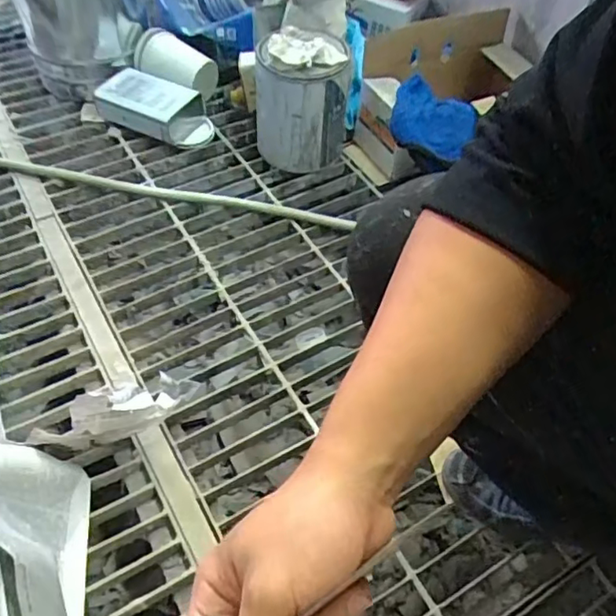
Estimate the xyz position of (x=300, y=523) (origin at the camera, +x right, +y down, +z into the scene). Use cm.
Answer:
(-0.4, 10.3, 28.3)

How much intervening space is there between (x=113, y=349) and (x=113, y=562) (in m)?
0.293

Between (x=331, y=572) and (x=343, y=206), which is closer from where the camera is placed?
(x=331, y=572)

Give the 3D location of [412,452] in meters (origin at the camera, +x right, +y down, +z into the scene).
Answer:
(0.058, 0.079, 0.325)

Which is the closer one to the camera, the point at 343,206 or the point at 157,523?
the point at 157,523

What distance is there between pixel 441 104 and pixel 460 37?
0.615 feet

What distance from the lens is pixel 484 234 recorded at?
34.8 cm

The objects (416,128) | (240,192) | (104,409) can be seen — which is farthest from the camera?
(240,192)

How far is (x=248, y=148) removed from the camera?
112.3 centimetres

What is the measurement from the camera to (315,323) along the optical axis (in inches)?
36.10

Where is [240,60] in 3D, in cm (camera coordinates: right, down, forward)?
(-12.4, -45.9, 109.5)

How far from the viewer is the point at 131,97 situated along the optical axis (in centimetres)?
105.3

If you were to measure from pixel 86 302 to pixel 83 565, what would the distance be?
0.383 metres

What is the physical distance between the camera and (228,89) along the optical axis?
3.771 ft

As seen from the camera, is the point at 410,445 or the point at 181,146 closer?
the point at 410,445

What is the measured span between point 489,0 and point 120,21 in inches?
25.50

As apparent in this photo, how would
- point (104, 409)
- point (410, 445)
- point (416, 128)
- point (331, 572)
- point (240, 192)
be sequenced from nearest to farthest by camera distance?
1. point (331, 572)
2. point (410, 445)
3. point (104, 409)
4. point (416, 128)
5. point (240, 192)

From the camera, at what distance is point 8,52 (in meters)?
1.174

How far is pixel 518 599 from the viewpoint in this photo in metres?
0.686

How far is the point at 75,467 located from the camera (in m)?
0.728

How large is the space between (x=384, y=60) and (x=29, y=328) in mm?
726

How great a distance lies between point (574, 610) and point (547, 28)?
0.886 m

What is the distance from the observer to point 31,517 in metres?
0.642
